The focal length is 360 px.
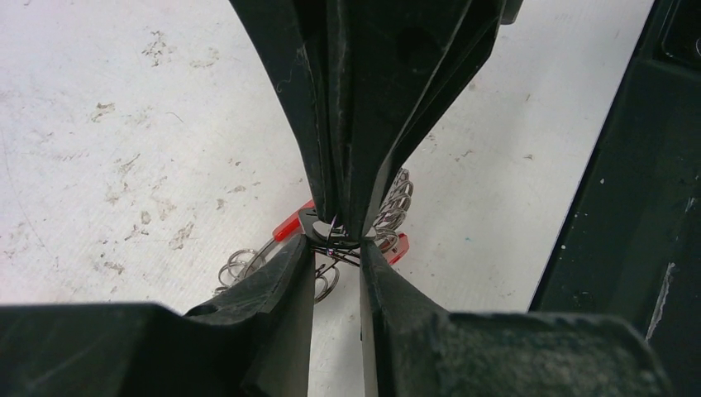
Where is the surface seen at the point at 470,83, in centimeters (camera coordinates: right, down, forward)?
(9.5, -9.3, 27.8)

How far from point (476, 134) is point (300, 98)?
20.9 cm

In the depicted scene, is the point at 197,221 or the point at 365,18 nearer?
the point at 365,18

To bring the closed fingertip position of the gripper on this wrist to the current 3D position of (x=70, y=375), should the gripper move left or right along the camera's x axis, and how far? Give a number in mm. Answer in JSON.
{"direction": "left", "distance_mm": 18}

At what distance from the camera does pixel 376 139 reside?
3.36 inches

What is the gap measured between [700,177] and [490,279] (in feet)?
0.54

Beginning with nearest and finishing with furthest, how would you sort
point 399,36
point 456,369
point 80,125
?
1. point 456,369
2. point 399,36
3. point 80,125

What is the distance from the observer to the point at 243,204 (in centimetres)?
25.6

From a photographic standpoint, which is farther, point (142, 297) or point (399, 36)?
point (142, 297)

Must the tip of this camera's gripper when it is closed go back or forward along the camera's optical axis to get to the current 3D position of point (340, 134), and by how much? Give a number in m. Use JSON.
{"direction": "back", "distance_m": 0.061}

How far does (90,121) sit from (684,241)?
44.0 cm

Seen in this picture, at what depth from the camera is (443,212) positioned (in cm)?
24.7

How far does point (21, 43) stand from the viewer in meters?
0.32

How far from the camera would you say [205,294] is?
0.782 feet

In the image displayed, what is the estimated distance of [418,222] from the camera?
0.807 feet

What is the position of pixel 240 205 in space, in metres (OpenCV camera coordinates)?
(-0.078, 0.002, 0.256)

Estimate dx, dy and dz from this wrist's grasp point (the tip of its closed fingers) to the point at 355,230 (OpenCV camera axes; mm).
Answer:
(8, -8, -29)

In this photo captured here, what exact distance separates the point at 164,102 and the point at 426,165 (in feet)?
0.70

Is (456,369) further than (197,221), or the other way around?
(197,221)

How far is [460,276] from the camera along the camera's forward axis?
0.23m

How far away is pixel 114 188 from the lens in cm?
26.6

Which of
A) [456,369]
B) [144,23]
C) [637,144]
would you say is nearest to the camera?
[456,369]

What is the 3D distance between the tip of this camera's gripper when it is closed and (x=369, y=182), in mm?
57

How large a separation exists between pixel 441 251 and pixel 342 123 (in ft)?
0.57

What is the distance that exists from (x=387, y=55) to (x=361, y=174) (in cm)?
3.7

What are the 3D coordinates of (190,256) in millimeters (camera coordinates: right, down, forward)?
(-109, 37, 247)

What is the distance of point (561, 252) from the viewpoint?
0.23 m
